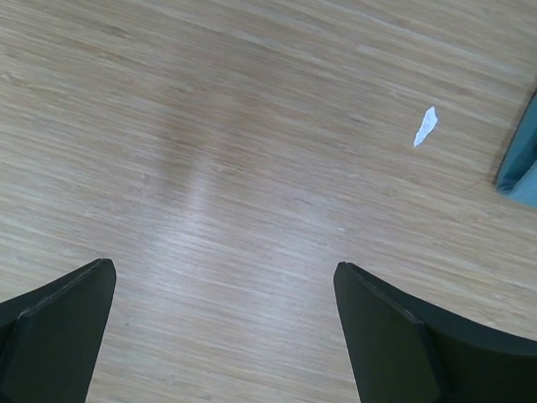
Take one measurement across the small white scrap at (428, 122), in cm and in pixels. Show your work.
Actual span ≈ 2.8 cm
Opposite edges: (419, 145), (435, 108)
Apparent span = sqrt((435 - 419)^2 + (145 - 108)^2) = 40 px
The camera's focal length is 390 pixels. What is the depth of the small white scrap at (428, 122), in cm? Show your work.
Depth = focal length * actual span / apparent span = 390 * 2.8 / 40 = 27.3 cm
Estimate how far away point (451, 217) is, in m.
0.293
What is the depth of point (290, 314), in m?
0.312
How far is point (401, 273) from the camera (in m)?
0.304
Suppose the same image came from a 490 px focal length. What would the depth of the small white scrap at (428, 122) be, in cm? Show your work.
Depth = focal length * actual span / apparent span = 490 * 2.8 / 40 = 34.3 cm
